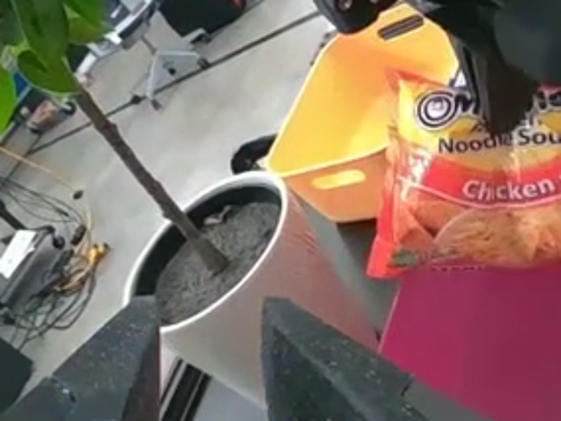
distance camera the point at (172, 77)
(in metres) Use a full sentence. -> Seen from the camera, the point at (172, 77) lies at a depth of 4.280 metres.
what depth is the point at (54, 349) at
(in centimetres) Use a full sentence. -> The point at (54, 349) has a depth from the camera of 270.4 centimetres.
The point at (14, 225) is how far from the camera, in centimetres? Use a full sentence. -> From the lens, the point at (14, 225) is about 350.8 centimetres away.
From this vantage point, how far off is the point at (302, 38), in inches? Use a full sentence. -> The distance from the camera to the point at (302, 38) is 132.8 inches.
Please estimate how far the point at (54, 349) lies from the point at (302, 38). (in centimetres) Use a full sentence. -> The direct distance between the point at (54, 349) and the point at (302, 38) works out to 198.2 centimetres.
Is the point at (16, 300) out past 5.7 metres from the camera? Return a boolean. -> False
